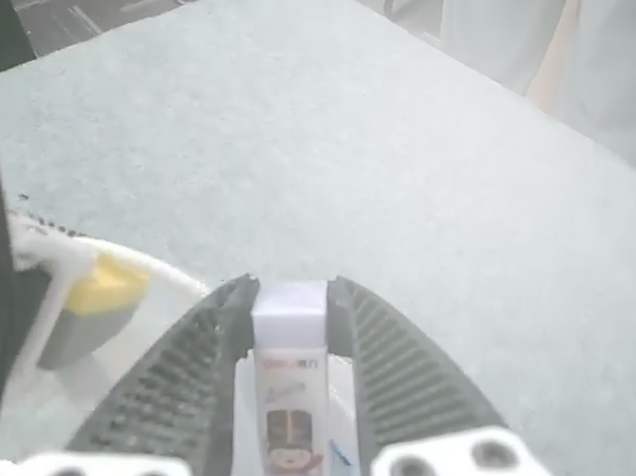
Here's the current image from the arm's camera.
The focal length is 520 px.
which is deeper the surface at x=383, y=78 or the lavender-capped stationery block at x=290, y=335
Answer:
The surface at x=383, y=78
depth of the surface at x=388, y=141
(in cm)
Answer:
49.3cm
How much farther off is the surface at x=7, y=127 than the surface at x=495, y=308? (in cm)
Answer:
10.7cm
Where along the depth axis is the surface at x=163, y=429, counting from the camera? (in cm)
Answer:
8.7cm
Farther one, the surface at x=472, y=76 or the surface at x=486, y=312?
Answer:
The surface at x=472, y=76
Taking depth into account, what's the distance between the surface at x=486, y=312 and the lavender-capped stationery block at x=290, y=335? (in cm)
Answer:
29.2cm
